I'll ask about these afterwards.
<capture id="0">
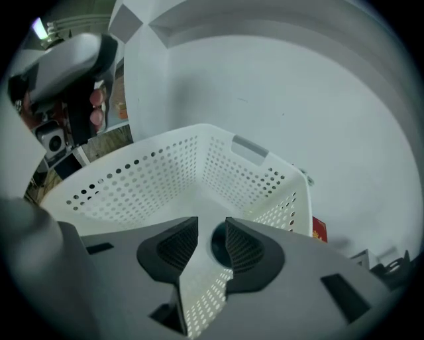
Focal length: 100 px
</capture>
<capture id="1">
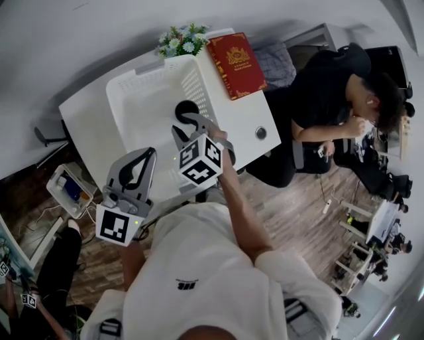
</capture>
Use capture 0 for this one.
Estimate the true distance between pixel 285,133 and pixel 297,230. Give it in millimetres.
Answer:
393
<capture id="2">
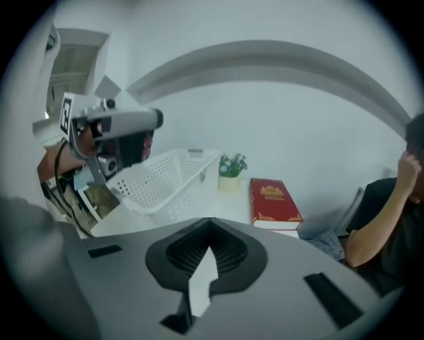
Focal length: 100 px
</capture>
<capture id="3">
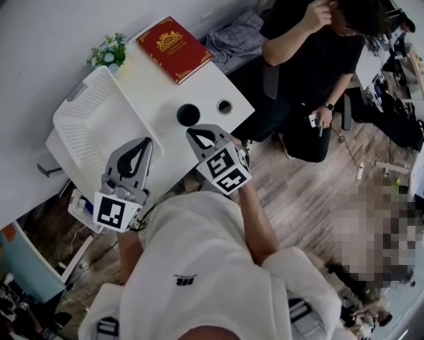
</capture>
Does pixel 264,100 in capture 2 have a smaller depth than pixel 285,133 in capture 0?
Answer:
nope
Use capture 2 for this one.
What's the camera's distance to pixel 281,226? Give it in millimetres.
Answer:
273
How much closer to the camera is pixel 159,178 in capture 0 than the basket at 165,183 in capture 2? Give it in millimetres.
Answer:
256
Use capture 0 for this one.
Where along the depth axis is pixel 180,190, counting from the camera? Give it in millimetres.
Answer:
302
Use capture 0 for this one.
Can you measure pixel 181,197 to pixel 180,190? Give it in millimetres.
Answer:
21
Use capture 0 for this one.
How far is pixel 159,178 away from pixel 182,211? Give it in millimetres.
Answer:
128
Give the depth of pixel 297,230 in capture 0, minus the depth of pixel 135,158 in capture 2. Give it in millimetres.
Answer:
-49
